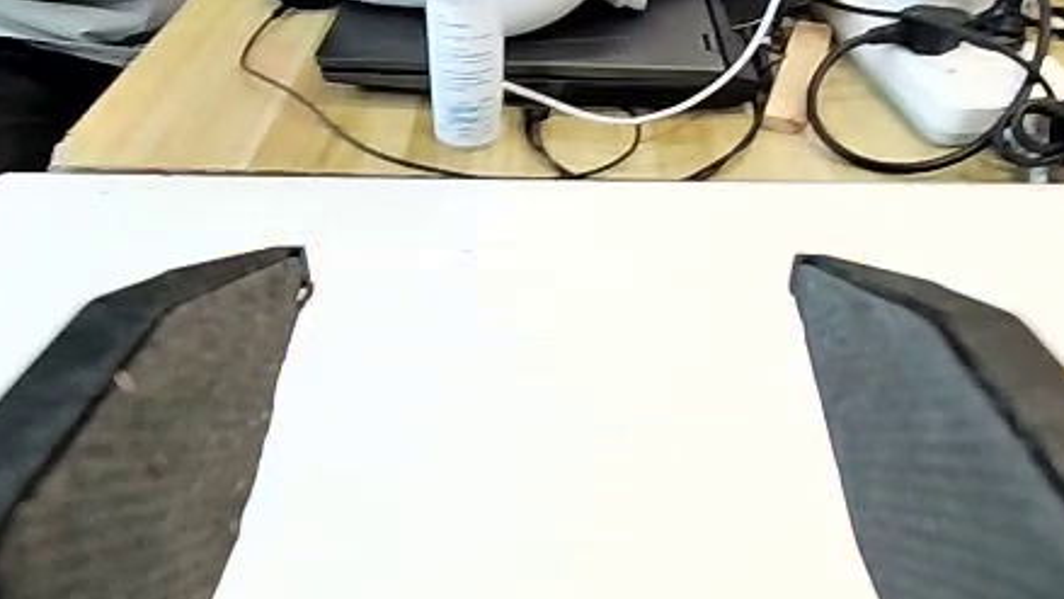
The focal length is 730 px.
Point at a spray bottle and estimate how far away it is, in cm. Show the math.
Position in the image: (466, 13)
Edge pixels: (425, 10), (500, 6)
Size in pixels = √((500 - 425)² + (10 - 6)²) = 75 px
Actual size ≈ 3.8 cm
Distance = focal length × actual size / size in pixels = 730 × 3.8 / 75 = 37.0 cm
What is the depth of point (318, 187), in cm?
39.1
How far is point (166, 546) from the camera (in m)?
0.067
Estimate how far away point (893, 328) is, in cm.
7.3
